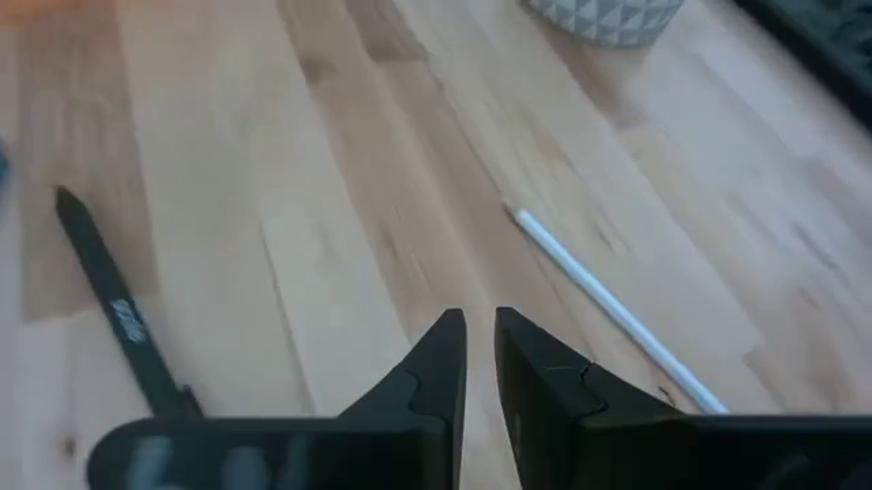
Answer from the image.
1. To get the patterned white pot at pixel [613, 22] straight ahead of the gripper, up or down in its camera view?
Up
2. pointing line of jaws within 5 cm of the white pencil at pixel [582, 278]
True or false?
False
3. How far to the left or right of where the gripper is pointing is the patterned white pot at pixel [613, 22]? In cm, please.
11.2 cm to the right
4. how far ahead along the gripper direction is the white pencil at pixel [582, 278]
In cm, please.
~10.1 cm
5. would 13 cm of forward travel leave the gripper short of the patterned white pot at pixel [613, 22]
True or false?
True
